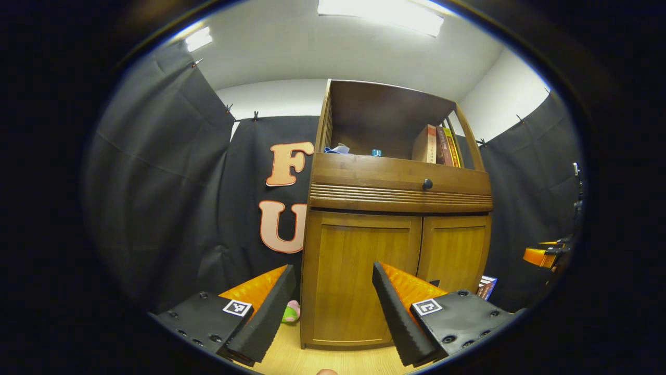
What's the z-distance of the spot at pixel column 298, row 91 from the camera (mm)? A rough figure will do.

1307 mm.

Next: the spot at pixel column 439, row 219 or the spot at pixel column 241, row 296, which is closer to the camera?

The spot at pixel column 241, row 296.

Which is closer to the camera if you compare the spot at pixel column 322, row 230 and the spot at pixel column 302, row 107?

The spot at pixel column 322, row 230.

